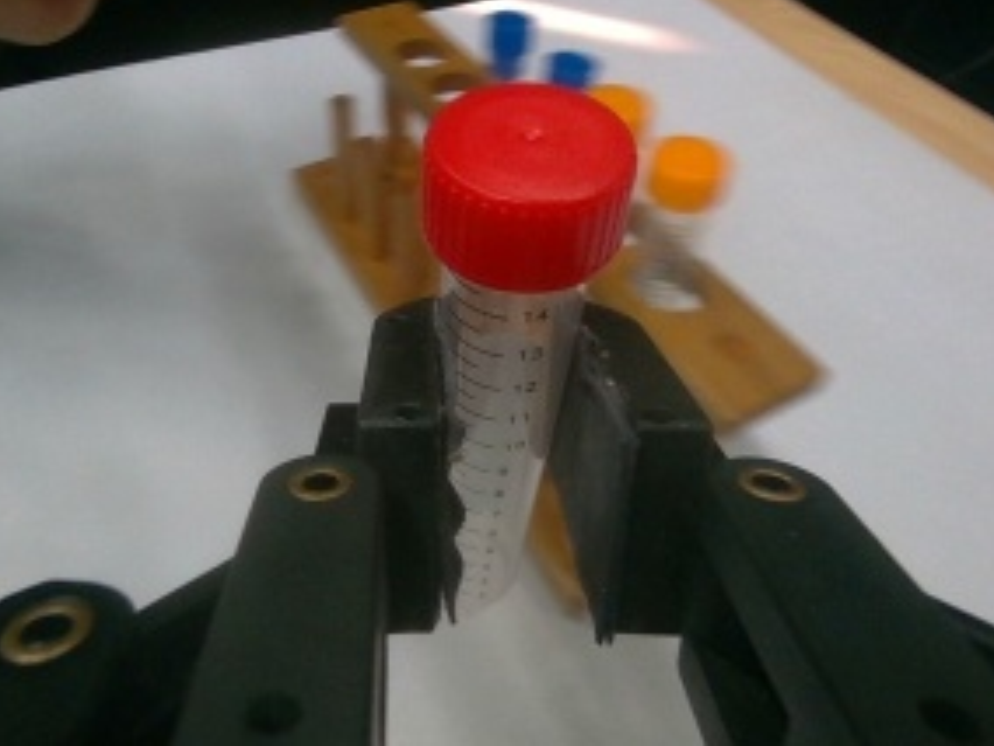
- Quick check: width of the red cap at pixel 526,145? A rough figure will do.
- 16 mm
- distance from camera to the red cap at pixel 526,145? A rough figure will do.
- 60 mm
